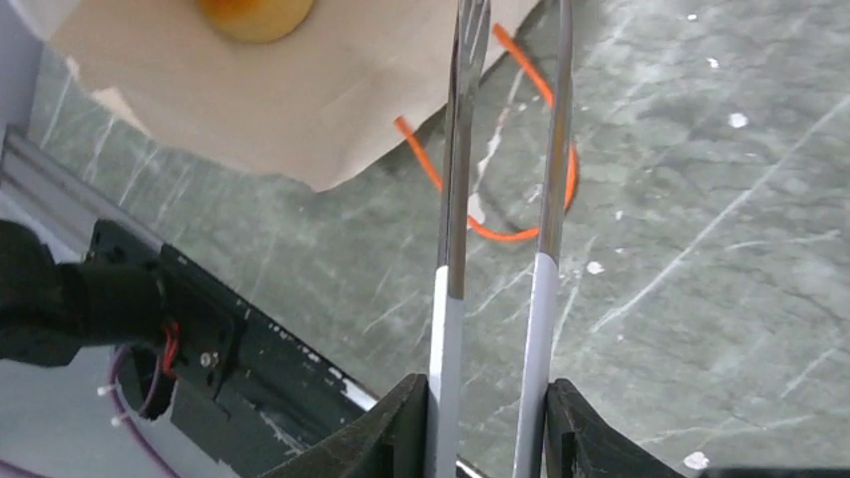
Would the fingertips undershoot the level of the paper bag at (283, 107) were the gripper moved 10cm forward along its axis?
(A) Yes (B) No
(A)

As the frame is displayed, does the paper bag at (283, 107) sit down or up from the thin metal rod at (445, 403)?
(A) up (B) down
(A)

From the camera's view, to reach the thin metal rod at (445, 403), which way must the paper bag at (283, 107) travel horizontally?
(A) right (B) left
(A)

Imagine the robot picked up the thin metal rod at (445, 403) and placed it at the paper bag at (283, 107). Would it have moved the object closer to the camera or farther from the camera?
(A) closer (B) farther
(B)

